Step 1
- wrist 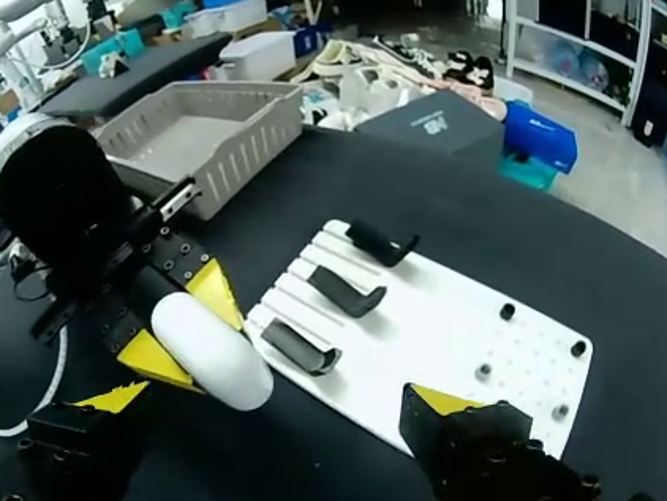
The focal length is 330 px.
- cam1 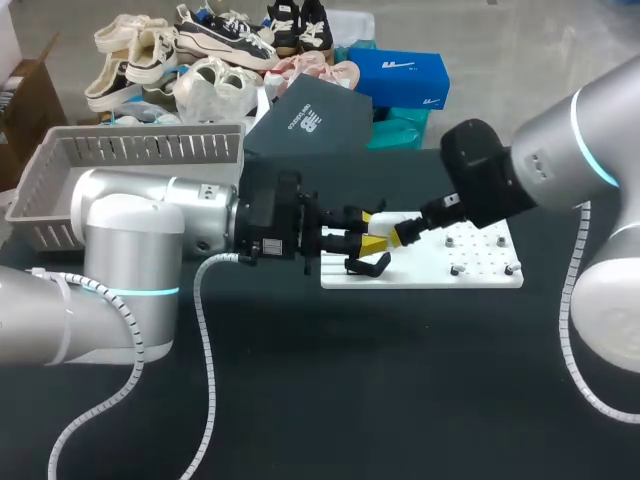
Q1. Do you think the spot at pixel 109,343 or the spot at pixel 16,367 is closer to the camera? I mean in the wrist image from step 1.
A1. spot at pixel 109,343

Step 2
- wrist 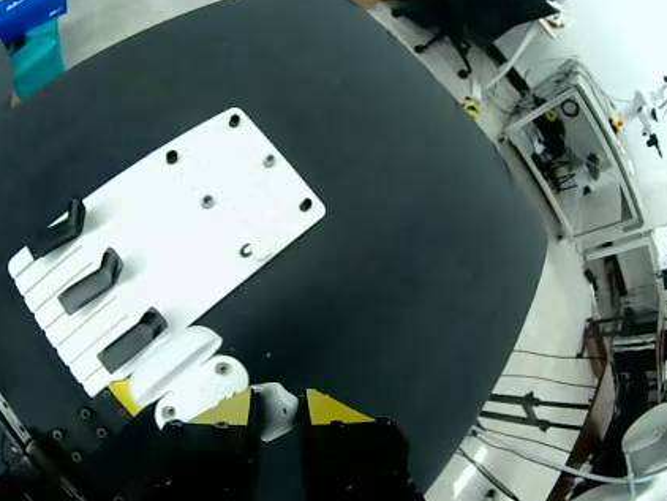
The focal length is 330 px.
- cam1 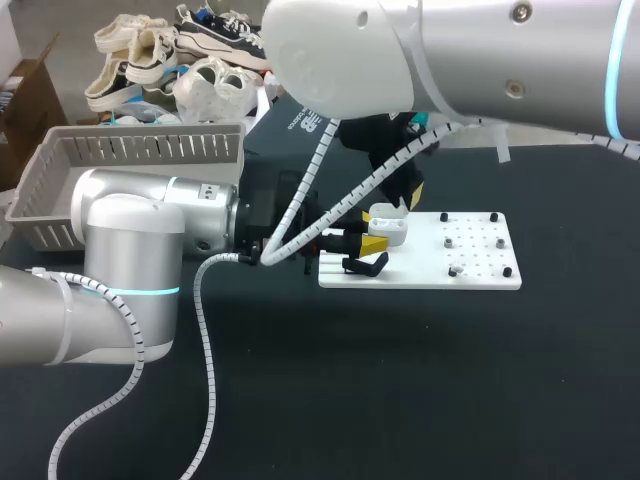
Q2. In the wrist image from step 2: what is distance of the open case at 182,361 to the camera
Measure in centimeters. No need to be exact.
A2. 12

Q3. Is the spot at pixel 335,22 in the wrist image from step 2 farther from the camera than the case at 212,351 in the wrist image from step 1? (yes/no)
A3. yes

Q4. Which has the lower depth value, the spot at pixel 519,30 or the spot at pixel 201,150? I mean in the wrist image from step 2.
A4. spot at pixel 201,150

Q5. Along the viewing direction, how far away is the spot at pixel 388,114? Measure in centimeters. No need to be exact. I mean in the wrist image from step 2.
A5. 45

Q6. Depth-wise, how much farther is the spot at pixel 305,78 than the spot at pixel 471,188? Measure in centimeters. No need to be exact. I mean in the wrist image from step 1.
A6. 71

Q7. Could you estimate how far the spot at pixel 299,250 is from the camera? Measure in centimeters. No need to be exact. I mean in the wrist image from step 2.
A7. 34

